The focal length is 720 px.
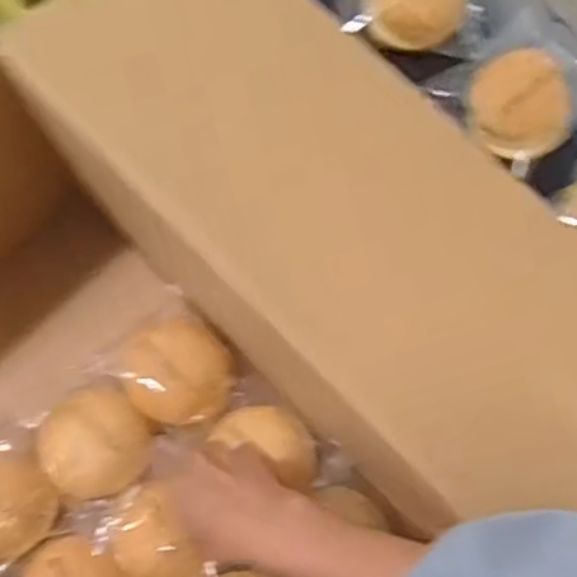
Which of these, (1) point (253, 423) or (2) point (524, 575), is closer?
(2) point (524, 575)

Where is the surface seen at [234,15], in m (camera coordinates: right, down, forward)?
(-0.040, -0.194, 0.543)

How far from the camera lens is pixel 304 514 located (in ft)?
1.379

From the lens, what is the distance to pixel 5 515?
1.964 ft

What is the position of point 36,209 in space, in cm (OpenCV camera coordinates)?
(-23.9, -7.2, 68.2)

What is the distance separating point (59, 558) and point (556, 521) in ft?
1.339

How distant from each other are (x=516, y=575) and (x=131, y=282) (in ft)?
1.498

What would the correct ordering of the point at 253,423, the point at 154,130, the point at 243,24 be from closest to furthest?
1. the point at 154,130
2. the point at 243,24
3. the point at 253,423

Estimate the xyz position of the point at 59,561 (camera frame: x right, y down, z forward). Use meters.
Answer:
(-0.192, 0.229, 0.572)

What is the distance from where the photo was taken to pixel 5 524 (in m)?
0.598

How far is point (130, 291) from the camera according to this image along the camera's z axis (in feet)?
2.227

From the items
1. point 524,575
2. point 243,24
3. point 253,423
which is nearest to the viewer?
point 524,575

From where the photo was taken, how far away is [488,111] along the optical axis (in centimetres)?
71.5

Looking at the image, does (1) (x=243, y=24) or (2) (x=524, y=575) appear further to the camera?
(1) (x=243, y=24)

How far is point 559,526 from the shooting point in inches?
13.98

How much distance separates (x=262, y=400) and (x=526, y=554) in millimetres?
331

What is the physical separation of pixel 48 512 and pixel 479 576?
419 millimetres

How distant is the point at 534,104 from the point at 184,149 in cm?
37.6

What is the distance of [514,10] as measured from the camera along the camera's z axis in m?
0.762

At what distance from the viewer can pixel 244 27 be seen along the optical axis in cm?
54.4

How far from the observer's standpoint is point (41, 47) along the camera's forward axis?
50.8 centimetres
